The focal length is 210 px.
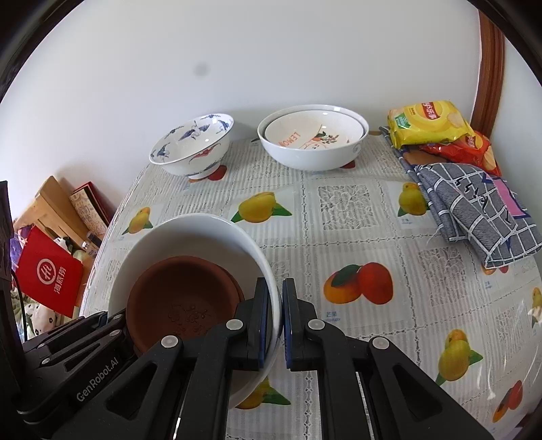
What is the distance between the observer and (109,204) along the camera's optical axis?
62.0 centimetres

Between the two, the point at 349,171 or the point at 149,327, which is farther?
the point at 349,171

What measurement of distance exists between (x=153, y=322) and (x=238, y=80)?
0.452 m

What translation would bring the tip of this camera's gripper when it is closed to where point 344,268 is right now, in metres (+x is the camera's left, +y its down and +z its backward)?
(-0.080, 0.009, -0.107)

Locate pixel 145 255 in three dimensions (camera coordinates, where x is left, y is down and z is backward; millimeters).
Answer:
(92, 17, -127)

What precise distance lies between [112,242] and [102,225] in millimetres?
423

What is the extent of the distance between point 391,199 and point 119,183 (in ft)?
2.507

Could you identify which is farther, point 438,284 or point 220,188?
point 220,188

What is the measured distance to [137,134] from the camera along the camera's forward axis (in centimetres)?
42.9

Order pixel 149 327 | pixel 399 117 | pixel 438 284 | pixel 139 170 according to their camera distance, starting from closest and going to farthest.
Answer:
1. pixel 149 327
2. pixel 438 284
3. pixel 399 117
4. pixel 139 170

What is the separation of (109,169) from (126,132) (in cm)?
17.3

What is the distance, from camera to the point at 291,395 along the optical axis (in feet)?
0.532

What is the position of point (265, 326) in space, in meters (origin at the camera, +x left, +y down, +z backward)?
(0.004, 0.039, -0.080)

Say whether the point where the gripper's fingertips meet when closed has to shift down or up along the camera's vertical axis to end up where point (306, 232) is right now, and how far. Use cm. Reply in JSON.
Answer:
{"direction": "up", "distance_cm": 3.5}

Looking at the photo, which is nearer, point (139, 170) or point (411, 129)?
point (411, 129)

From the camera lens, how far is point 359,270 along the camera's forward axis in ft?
0.758

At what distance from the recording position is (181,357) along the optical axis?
61mm

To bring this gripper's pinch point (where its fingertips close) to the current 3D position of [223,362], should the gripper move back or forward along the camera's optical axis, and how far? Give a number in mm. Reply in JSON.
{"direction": "back", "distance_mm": 72}

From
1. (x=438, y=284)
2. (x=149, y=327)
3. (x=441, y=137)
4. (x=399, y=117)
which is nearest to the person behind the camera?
(x=149, y=327)

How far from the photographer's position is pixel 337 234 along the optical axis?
0.871ft

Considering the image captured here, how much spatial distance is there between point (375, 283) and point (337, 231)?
0.281 ft

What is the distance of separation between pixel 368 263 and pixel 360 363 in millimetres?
191

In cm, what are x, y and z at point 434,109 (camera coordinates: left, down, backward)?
(-31.6, -24.1, -26.9)

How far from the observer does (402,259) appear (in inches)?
8.95

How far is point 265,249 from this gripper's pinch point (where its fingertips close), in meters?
0.141

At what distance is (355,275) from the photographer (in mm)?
229

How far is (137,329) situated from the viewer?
3.55 inches
